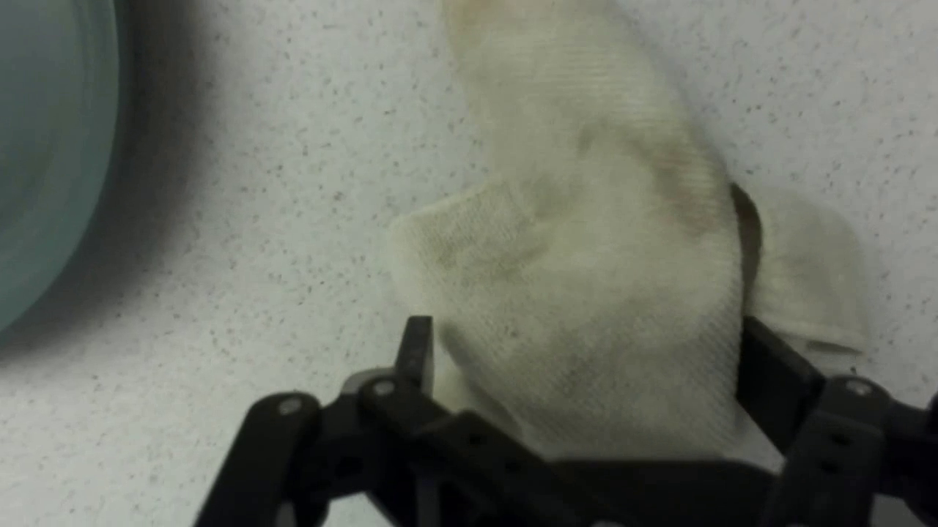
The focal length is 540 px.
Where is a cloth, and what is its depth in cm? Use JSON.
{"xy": [586, 277], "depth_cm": 17.0}
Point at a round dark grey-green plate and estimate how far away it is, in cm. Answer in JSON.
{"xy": [45, 147], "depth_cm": 20.1}
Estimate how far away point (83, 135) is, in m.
0.19
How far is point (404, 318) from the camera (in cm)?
22.1
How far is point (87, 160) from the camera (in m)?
0.19
